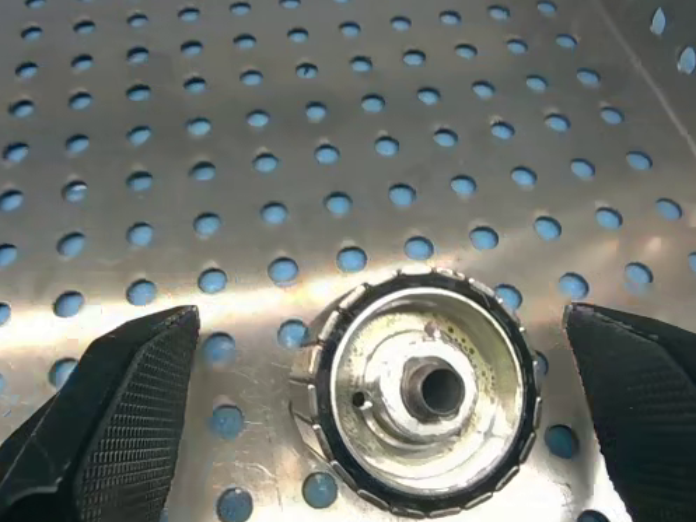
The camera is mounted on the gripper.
**Question:** Please report the distance between the lens and pixel (689,129). I need it in mm. A rough figure will do.
**Answer:** 153

**Question:** what is distance of pixel (464,496) to the camera
I need it in mm. A rough figure will do.
**Answer:** 93

**Question:** is the camera less than 80 mm away from pixel (611,56)
Answer yes or no.
**Answer:** no

**Question:** which of pixel (109,221) and pixel (137,400) does the camera see from farther away
**Answer:** pixel (109,221)

**Question:** How far off is pixel (681,214) from whoever took this picture in mm? A rough figure will do.
**Answer:** 140

**Question:** If I'm looking through this camera, how far away is pixel (472,189) in mm? A rough figure will do.
**Answer:** 142

